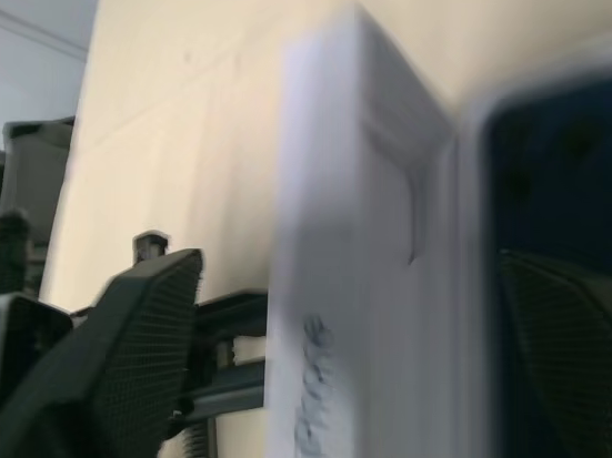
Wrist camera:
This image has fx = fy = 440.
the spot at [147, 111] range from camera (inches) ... 15.6
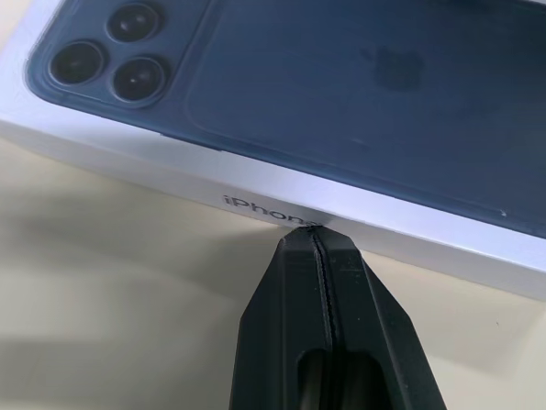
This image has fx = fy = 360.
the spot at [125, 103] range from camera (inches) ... 3.5
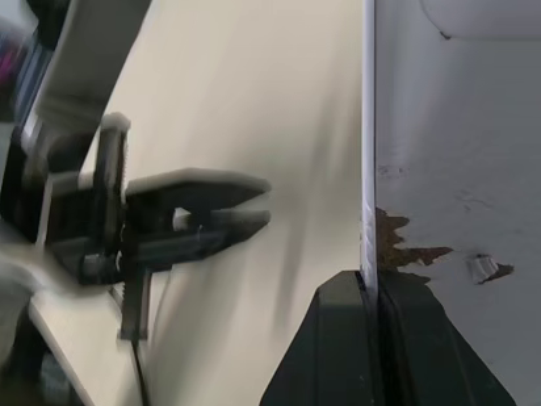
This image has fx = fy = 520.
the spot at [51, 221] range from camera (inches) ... 9.4
